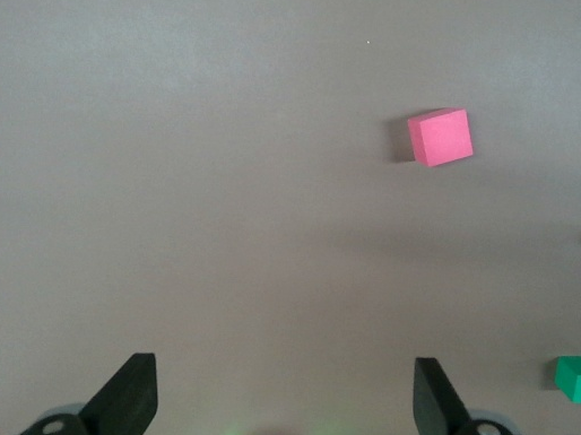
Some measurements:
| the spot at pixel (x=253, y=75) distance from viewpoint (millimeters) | 577 |
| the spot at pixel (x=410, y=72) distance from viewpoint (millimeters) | 573 |
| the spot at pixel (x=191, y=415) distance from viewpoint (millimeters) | 717 |
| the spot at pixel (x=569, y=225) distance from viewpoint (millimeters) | 625 |
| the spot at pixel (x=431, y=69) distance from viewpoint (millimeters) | 571 |
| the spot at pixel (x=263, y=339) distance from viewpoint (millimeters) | 679 |
